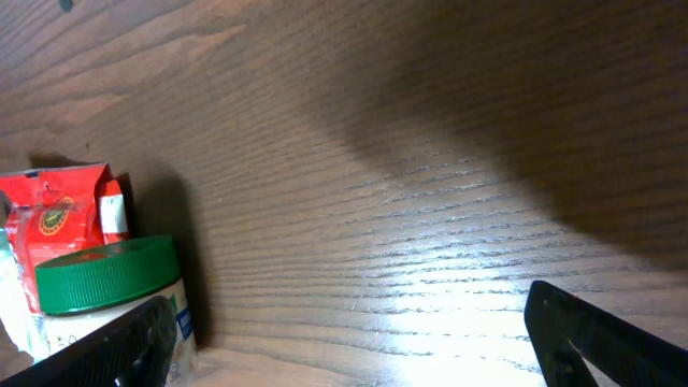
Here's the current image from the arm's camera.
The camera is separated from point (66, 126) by 10 inches.
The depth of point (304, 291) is 7 inches.
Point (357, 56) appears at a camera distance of 6 inches.
